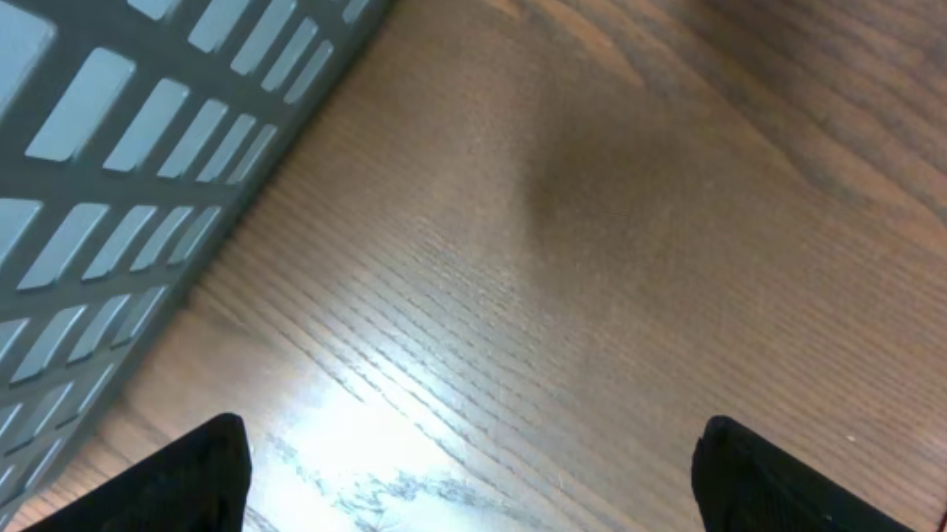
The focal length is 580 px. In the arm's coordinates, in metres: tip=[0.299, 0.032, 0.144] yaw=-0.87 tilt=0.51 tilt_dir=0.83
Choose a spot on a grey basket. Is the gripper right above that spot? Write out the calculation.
Grey basket: pixel (126, 52)
Where the gripper would land: (488, 339)
Gap right in the image: about -0.072 m
Gap up in the image: about 0.075 m
Image right, in the arm's axes = (cos(yaw), sin(yaw)) = (cos(-0.87), sin(-0.87)) = (0.645, -0.764)
Image up, in the arm's axes = (-sin(yaw), cos(yaw)) = (0.764, 0.645)
Move = gap right * image right + gap up * image up = -0.072 * (0.645, -0.764) + 0.075 * (0.764, 0.645) = (0.011, 0.103) m
Goal = tip + move = (0.299, 0.032) + (0.011, 0.103) = (0.310, 0.135) m
Distance to move = sqrt(0.011^2 + 0.103^2) = 0.104 m
Lined up (within 0.02 m)? 0.104 >= 0.02, so no
